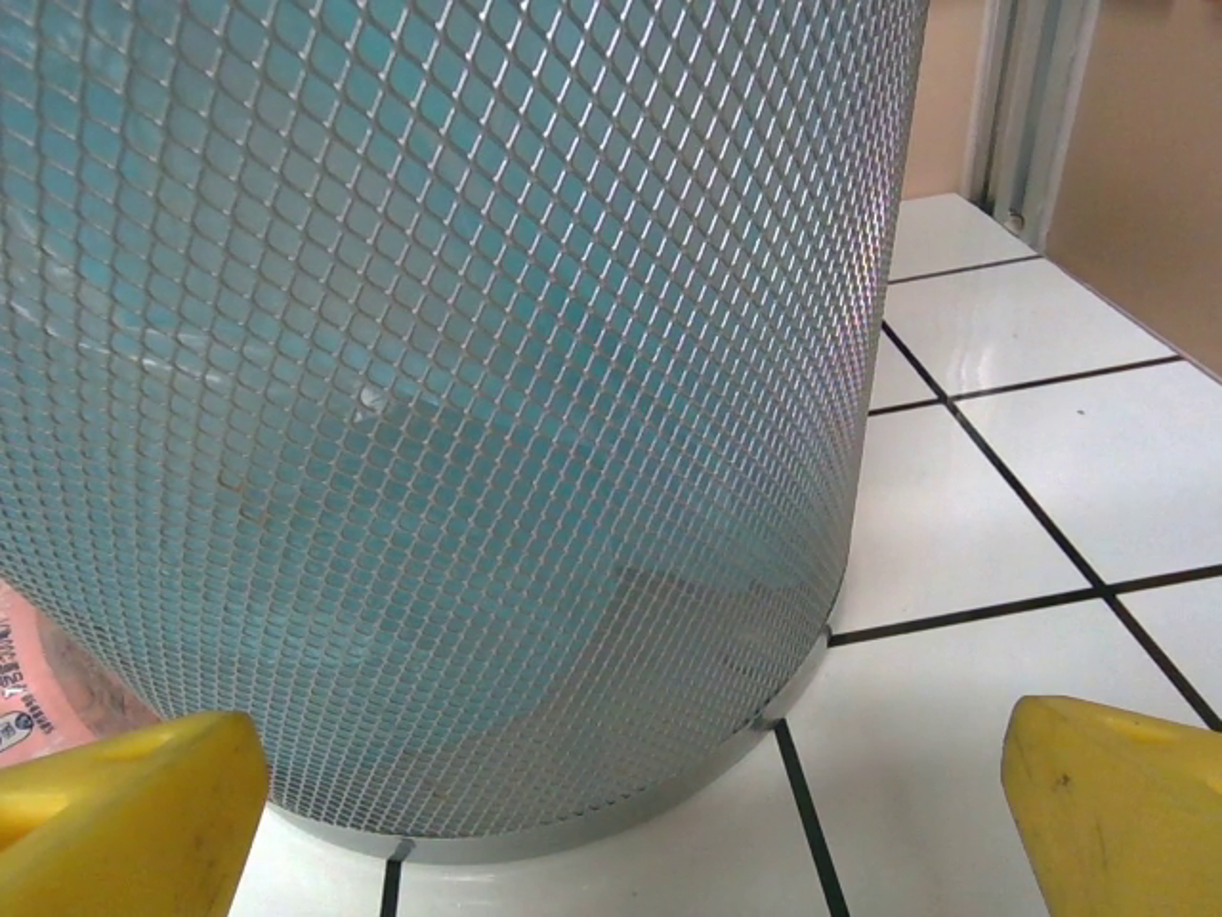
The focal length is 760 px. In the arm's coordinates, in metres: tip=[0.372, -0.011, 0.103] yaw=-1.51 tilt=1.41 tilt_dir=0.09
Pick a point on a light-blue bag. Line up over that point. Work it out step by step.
Light-blue bag: pixel (442, 402)
Where the gripper would land: below the image
Error right in the image ~ -0.018 m
Error up in the image ~ 0.022 m
Image right, in the arm's axes = (cos(yaw), sin(yaw)) = (cos(-1.51), sin(-1.51)) = (0.061, -0.998)
Image up, in the arm's axes = (-sin(yaw), cos(yaw)) = (0.998, 0.061)
Move = error right * image right + error up * image up = -0.018 * (0.061, -0.998) + 0.022 * (0.998, 0.061) = (0.021, 0.019) m
Goal = tip + move = (0.372, -0.011) + (0.021, 0.019) = (0.393, 0.008) m
Distance to move = sqrt(0.021**2 + 0.019**2) = 0.028 m
Lined up to begin with (within 0.02 m)? 0.028 >= 0.02, so no
